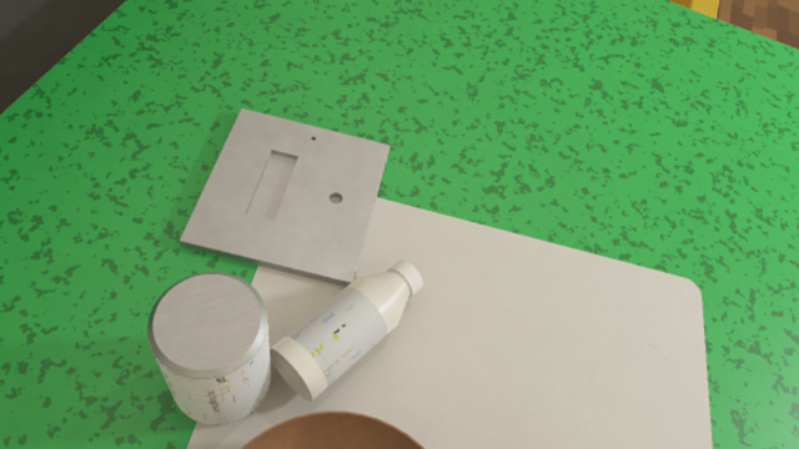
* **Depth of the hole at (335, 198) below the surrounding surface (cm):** 0.7
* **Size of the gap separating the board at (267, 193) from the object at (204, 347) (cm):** 6.6
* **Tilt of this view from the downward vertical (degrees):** 34
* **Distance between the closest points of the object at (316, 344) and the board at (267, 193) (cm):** 1.0
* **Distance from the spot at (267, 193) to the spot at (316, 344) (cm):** 17.9
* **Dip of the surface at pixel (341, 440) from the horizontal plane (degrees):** 43
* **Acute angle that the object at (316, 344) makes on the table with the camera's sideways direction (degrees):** 46
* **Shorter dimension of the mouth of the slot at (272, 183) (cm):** 2.6
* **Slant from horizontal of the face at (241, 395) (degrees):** 90
